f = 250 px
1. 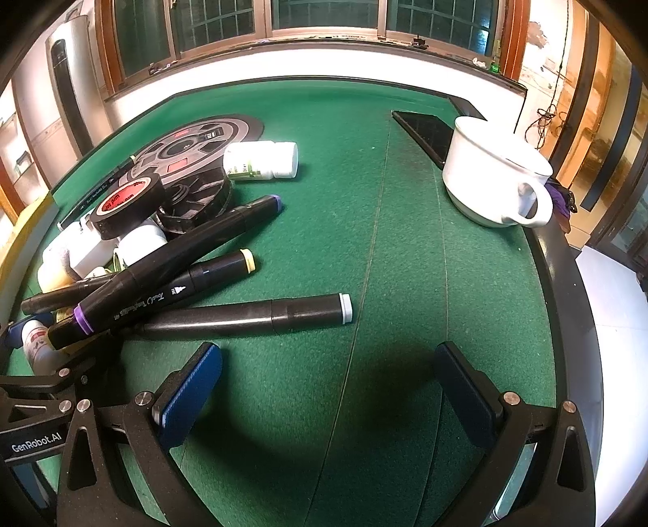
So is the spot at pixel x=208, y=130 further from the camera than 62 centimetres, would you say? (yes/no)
No.
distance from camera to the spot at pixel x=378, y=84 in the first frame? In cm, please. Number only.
46.7
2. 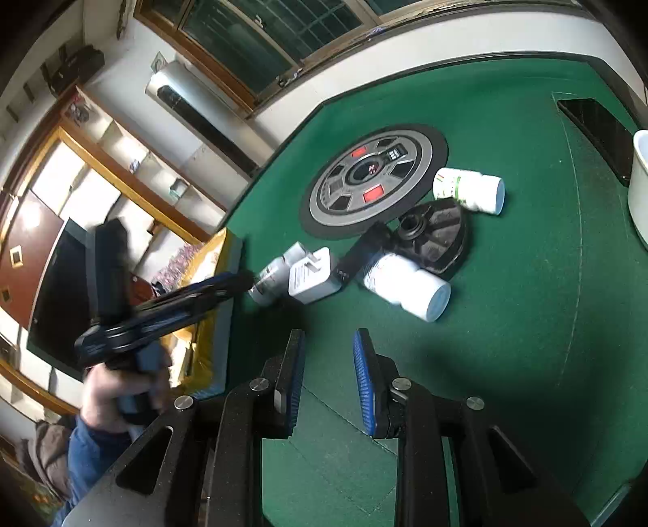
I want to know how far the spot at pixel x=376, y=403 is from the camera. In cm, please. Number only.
7.3
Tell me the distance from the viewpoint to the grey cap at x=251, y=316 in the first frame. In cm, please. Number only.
12.0
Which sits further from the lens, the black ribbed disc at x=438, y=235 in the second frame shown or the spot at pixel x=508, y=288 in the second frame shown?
black ribbed disc at x=438, y=235 in the second frame shown
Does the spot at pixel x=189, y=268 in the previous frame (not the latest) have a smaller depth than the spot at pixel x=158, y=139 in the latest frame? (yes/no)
Yes.
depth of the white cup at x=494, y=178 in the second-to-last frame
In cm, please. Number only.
13.6
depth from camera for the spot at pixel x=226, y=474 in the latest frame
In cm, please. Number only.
4.1
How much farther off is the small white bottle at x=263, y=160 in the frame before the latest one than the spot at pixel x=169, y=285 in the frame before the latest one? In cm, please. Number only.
6.3
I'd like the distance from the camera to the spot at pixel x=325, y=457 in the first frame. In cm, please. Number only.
9.3
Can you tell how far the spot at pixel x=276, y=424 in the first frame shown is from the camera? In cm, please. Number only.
10.2
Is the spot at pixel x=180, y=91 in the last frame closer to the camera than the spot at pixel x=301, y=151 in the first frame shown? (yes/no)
No.
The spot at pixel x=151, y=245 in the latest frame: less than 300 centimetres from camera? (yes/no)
Yes.
